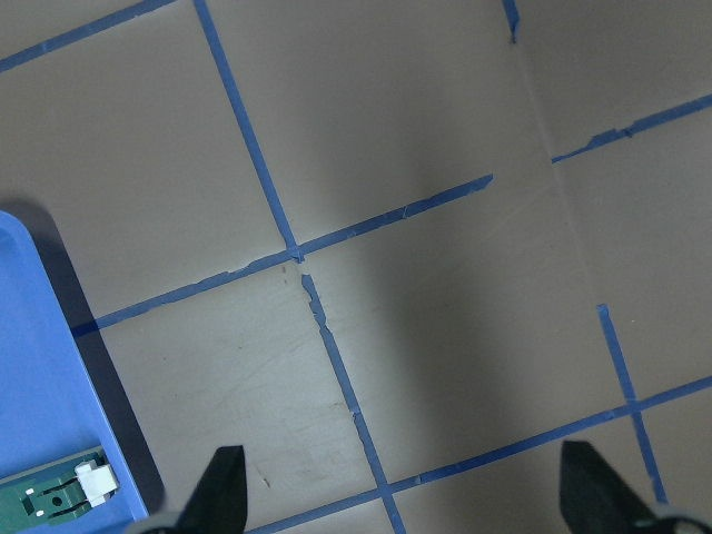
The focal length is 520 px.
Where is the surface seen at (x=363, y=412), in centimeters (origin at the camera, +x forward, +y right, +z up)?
(46.7, -0.1, -12.9)

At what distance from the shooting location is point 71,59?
0.416 meters

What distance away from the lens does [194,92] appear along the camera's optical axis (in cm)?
42.1

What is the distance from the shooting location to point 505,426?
46.9cm

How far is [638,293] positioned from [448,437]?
0.208 m

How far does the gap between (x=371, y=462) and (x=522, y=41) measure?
38.1 cm

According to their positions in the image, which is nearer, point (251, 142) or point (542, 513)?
point (251, 142)

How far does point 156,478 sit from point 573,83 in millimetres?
499

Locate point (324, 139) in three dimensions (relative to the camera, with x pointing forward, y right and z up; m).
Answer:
(0.426, -0.033, 0.105)

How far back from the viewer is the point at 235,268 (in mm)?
447

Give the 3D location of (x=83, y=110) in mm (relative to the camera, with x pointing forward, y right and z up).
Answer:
(424, -230, 129)

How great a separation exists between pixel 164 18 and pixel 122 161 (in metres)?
0.119

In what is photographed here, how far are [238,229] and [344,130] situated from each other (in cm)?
12.1

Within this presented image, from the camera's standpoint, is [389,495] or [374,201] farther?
[389,495]

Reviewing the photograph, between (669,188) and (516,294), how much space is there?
0.494 ft

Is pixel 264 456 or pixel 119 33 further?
pixel 264 456

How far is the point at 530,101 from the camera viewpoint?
416 millimetres

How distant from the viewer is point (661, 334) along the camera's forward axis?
452 mm

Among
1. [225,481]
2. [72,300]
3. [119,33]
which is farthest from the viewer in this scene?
[72,300]

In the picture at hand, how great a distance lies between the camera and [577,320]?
1.477 ft

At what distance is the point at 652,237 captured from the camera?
17.16 inches

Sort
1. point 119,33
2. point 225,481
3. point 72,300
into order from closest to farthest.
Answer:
point 225,481, point 119,33, point 72,300

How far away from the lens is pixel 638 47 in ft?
1.335
